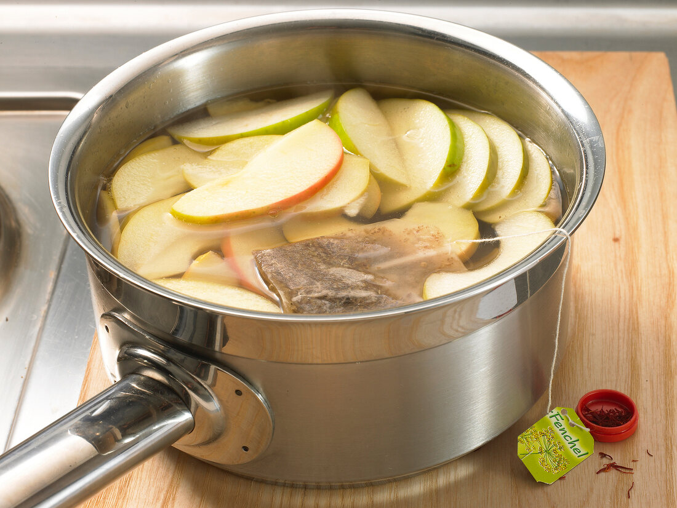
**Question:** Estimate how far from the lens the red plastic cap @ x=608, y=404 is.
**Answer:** 16.2 inches, roughly.

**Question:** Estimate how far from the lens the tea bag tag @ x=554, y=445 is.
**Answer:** 15.2 inches, roughly.

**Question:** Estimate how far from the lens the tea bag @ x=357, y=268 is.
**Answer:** 15.0 inches, roughly.

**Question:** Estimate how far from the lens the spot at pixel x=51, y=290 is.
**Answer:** 20.9 inches, roughly.

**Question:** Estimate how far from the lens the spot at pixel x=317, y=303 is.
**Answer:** 14.3 inches, roughly.

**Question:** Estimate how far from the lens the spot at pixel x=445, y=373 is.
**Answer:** 13.9 inches, roughly.

